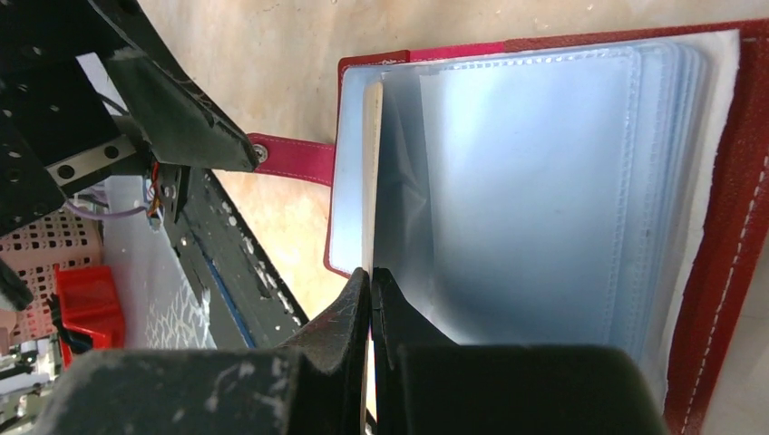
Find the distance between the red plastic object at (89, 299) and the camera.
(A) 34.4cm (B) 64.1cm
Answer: (B)
